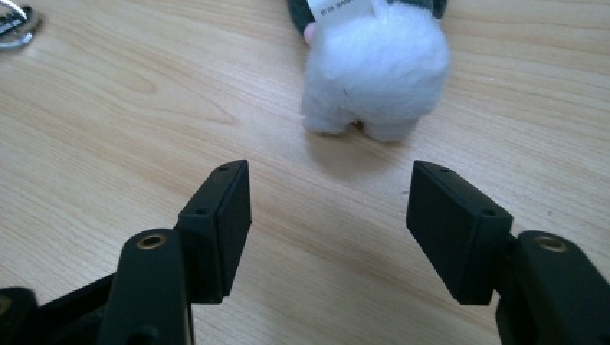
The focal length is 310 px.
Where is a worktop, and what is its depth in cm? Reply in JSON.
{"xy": [130, 130], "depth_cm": 15.5}
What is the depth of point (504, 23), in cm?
15.6
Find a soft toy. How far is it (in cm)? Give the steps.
Location: (374, 68)
Endpoints: (307, 61), (445, 79)
Apparent span = sqrt((445 - 307)^2 + (79 - 61)^2) = 139 px
Physical span ≈ 4.8 cm
Depth = focal length * physical span / apparent span = 310 * 4.8 / 139 = 10.7 cm
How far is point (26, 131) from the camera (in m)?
0.160
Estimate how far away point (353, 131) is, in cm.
14.4
